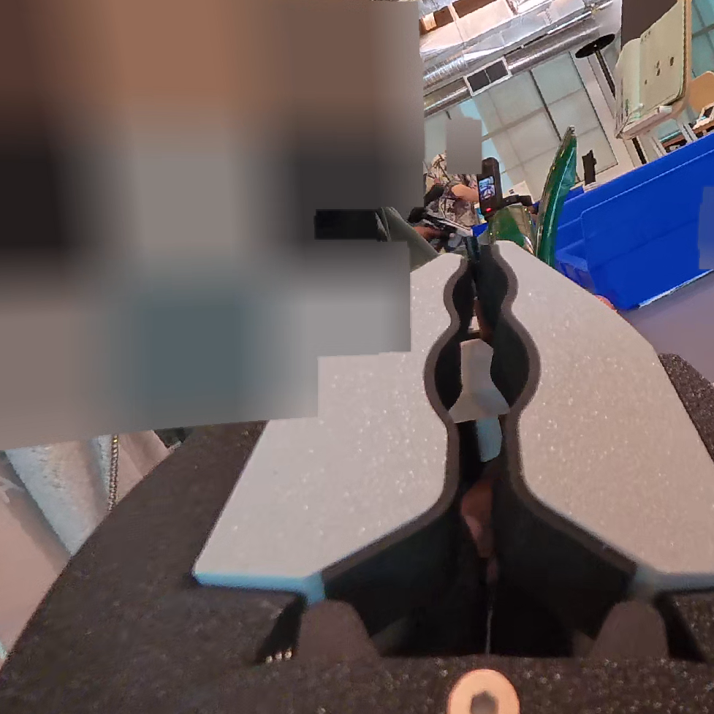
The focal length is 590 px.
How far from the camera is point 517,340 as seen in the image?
95 mm

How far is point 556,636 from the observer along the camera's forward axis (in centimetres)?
19.3

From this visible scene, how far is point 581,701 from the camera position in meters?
0.050

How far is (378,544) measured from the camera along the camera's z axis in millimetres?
69

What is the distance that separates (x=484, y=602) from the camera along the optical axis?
0.219 meters

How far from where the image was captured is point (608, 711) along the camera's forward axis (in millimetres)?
49

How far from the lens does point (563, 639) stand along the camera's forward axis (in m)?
0.190

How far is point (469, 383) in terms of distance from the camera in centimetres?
15.9

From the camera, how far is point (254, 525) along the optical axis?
0.075 meters
